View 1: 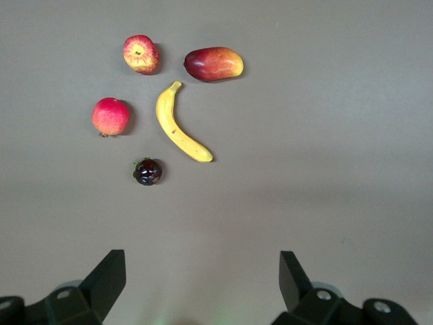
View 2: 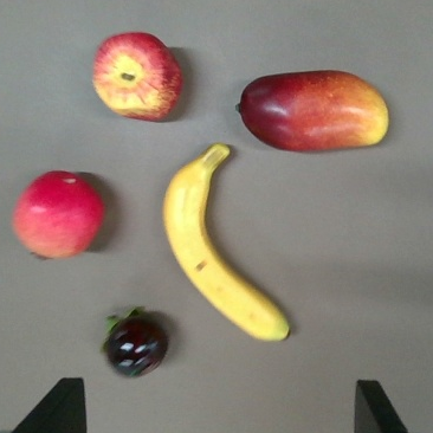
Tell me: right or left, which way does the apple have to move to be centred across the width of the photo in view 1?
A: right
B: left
A
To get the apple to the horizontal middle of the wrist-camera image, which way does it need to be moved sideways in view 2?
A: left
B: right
B
